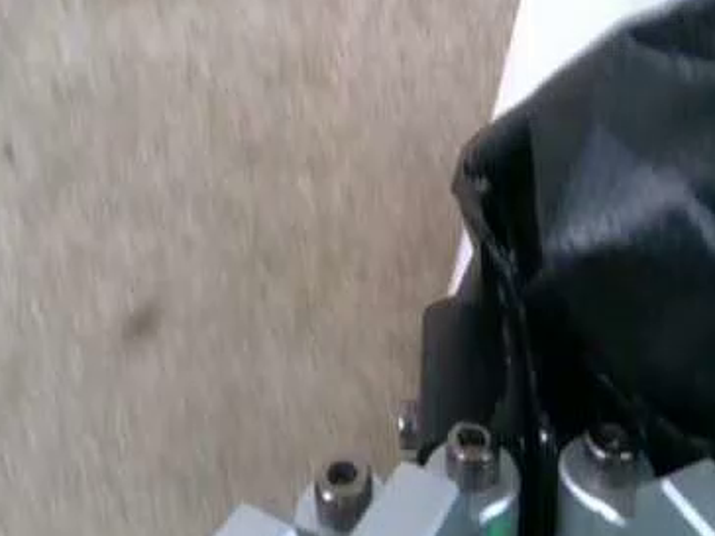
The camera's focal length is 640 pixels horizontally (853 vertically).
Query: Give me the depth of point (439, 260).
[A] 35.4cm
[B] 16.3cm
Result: [A] 35.4cm
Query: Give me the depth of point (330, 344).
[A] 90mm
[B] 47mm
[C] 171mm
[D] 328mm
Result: [D] 328mm
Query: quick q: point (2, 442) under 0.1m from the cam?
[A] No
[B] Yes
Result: [A] No
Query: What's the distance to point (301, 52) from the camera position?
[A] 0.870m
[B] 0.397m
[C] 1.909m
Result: [B] 0.397m
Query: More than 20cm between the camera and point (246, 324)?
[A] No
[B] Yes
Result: [B] Yes
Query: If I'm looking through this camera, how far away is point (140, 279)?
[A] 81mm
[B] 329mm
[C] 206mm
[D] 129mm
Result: [B] 329mm
